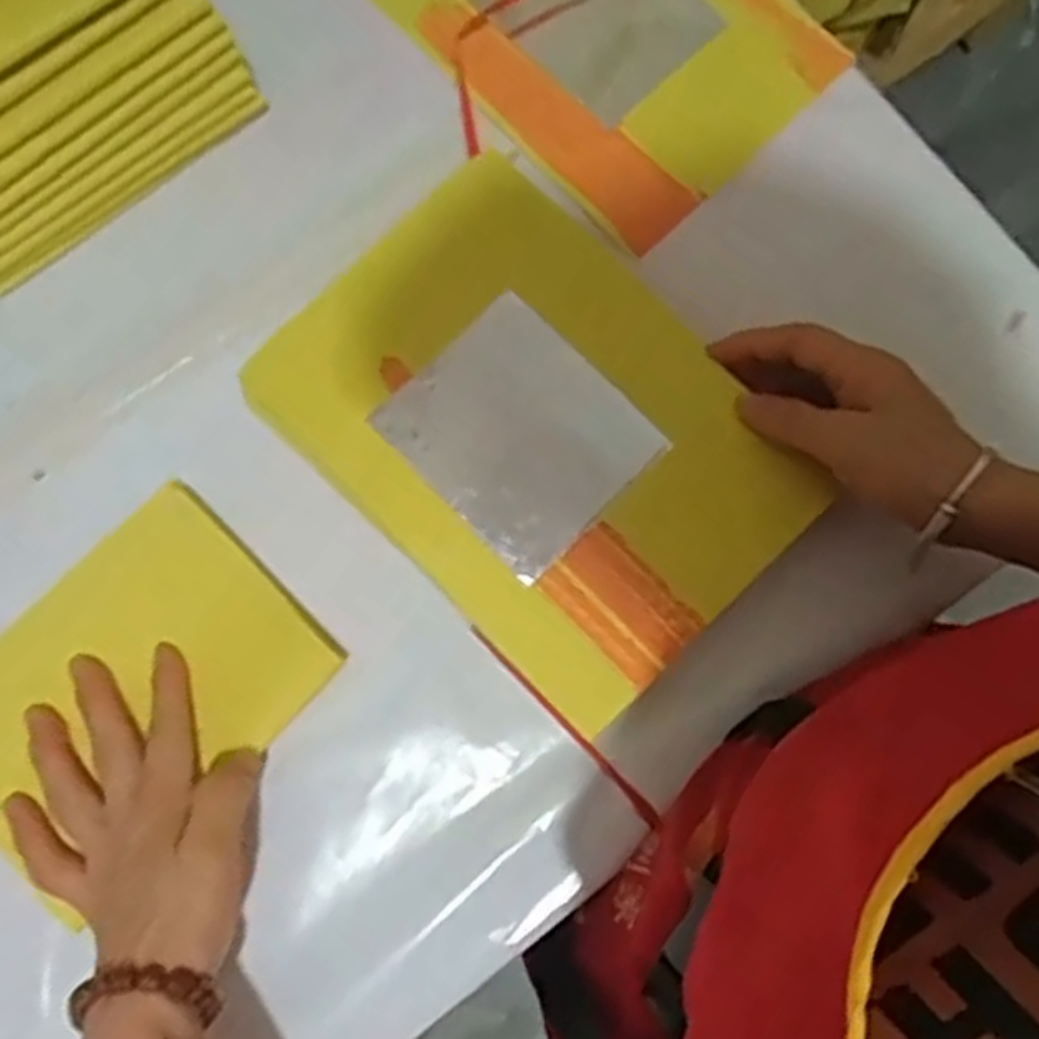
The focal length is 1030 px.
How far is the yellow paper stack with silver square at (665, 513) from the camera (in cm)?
46.0
